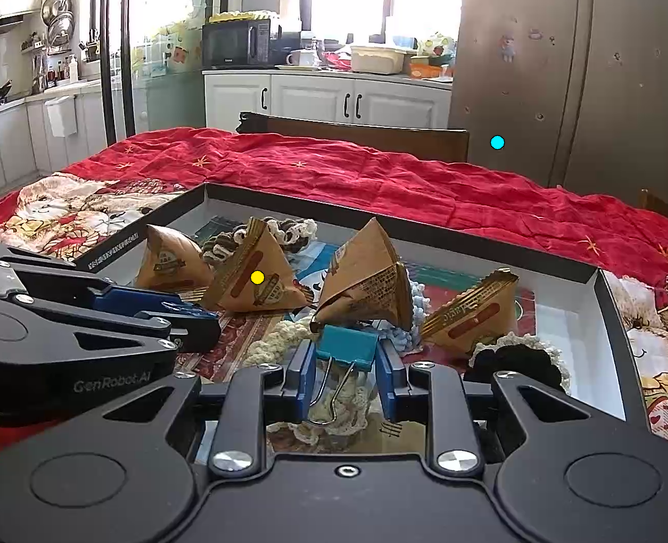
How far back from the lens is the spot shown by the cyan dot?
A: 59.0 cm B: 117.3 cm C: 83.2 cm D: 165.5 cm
B: 117.3 cm
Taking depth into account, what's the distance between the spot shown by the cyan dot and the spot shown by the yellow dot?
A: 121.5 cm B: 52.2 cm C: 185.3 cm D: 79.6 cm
A: 121.5 cm
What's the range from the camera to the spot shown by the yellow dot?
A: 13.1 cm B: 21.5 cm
B: 21.5 cm
